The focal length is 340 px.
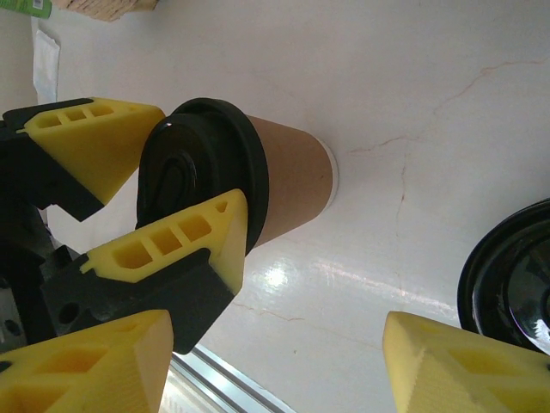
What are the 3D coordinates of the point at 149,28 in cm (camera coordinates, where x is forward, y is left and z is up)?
(34.8, 12.8, 18.5)

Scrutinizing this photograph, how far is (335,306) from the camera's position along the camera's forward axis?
241mm

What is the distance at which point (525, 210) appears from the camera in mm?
137

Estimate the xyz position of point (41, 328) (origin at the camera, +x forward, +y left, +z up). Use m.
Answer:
(0.118, 0.082, -0.043)

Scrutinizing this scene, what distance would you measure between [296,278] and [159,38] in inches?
10.78

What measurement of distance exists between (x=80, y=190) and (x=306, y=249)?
15.2cm

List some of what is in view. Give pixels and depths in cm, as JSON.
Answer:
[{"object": "takeout coffee", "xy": [292, 176], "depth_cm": 17.6}]

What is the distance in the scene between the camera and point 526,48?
0.509ft

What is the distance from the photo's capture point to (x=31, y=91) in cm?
63.7

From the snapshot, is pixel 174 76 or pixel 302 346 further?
pixel 174 76

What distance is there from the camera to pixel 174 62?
0.328m

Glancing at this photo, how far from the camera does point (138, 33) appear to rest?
1.192 ft

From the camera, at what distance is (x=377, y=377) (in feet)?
0.742

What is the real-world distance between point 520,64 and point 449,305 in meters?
0.129

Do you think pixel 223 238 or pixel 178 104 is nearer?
pixel 223 238

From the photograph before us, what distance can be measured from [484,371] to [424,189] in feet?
0.441

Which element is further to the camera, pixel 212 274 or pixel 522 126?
pixel 522 126

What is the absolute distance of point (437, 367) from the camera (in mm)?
65
